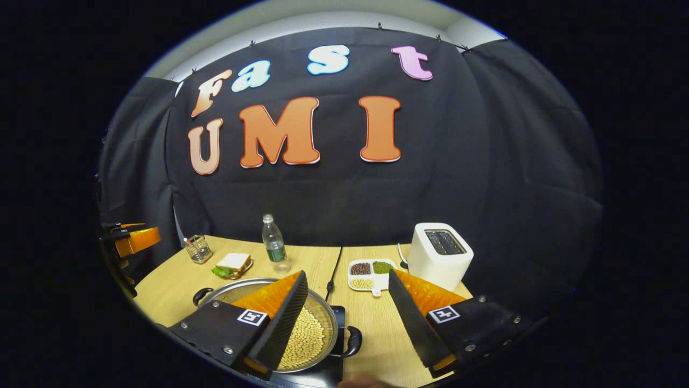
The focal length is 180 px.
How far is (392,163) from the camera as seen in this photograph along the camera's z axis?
0.637 m

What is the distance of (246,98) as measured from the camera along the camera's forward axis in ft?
1.757

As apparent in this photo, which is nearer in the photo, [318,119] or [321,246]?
[318,119]

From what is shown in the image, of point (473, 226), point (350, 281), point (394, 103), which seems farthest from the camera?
point (473, 226)

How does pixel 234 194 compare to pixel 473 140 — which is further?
pixel 234 194

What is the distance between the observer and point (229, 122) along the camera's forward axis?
57.0 cm

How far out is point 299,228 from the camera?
75.3cm

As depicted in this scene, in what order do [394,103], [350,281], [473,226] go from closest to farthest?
[350,281] → [394,103] → [473,226]

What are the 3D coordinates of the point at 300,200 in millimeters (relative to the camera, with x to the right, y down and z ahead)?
(-187, 9, 705)

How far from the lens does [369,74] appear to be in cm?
50.6

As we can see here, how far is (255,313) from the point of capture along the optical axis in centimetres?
6.5

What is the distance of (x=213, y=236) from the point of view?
711 millimetres

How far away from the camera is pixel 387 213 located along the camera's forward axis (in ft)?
2.335

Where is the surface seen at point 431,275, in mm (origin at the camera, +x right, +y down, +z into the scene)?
(201, 205, 331)

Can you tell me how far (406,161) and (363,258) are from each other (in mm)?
445

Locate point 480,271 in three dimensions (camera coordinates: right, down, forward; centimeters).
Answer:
(65.8, 40.4, 57.4)

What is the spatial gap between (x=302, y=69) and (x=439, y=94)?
0.580 metres

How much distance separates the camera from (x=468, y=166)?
60.8 centimetres

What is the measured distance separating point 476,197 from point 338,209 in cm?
65.2

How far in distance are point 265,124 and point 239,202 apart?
426 mm

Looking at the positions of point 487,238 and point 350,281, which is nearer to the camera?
point 350,281

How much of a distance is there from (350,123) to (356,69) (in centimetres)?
28.0

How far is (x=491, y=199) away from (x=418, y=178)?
1.317 ft
